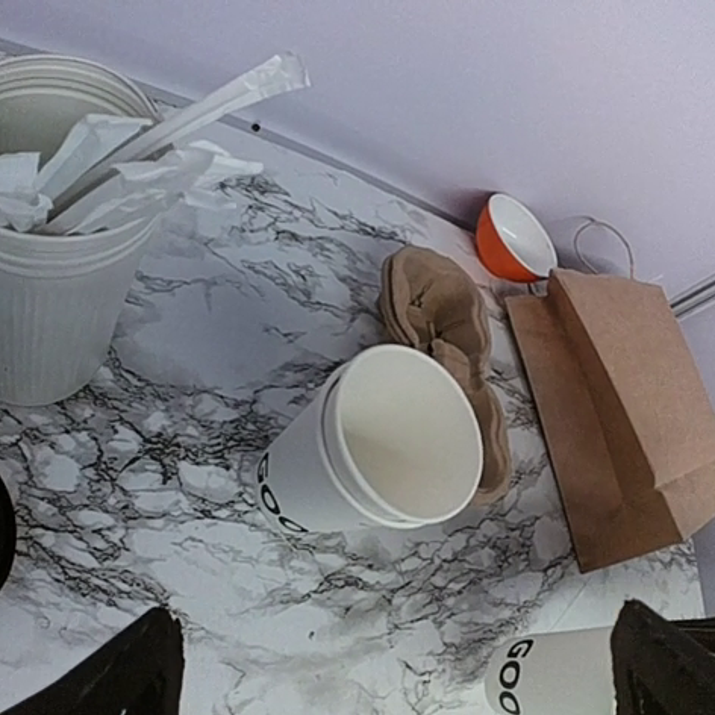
Relative to the gripper, how far over to the left or right is the white canister near (24,258)?
a. left 0.13 m b. right 0.13 m
a
How far in the gripper's pointing direction does the white canister near (24,258) lie beyond the fingertips?
a. 0.16 m b. 0.08 m c. 0.11 m
b
